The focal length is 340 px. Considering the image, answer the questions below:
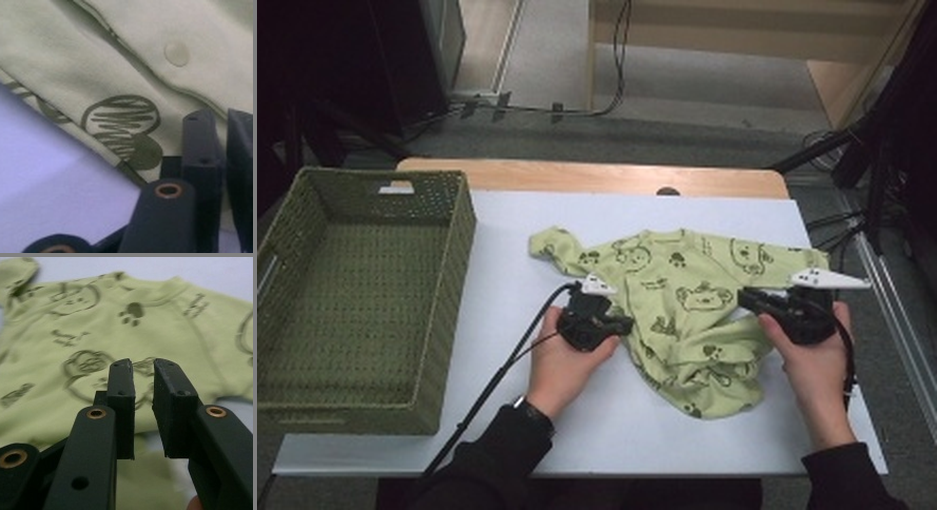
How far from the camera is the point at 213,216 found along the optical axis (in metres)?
0.07

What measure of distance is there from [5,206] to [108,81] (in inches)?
1.71

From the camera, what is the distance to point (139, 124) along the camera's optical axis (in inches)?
3.75

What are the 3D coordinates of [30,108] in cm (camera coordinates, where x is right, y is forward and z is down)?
(-2.9, 11.1, -0.5)

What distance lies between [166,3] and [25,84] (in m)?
0.05

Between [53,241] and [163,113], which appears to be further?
[163,113]

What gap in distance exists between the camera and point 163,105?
0.318 ft

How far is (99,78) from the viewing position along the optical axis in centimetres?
10.3

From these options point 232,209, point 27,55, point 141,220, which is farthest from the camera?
point 27,55

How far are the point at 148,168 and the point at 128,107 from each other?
18 millimetres

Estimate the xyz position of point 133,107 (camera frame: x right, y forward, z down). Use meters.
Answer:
(0.002, 0.096, -0.005)

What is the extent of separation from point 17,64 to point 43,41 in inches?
0.43

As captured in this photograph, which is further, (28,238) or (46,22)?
(46,22)

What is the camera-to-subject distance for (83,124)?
0.10 m

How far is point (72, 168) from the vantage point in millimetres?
104

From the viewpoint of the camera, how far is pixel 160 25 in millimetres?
109

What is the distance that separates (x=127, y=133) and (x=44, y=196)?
2.9 centimetres

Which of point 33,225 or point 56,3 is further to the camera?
point 56,3

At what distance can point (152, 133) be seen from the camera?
0.10 metres

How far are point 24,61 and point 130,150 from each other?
0.04 meters

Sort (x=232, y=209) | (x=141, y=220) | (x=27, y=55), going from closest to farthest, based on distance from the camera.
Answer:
(x=141, y=220)
(x=232, y=209)
(x=27, y=55)

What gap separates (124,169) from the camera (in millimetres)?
103

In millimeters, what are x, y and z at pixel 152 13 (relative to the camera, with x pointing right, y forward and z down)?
(9, 112, -37)
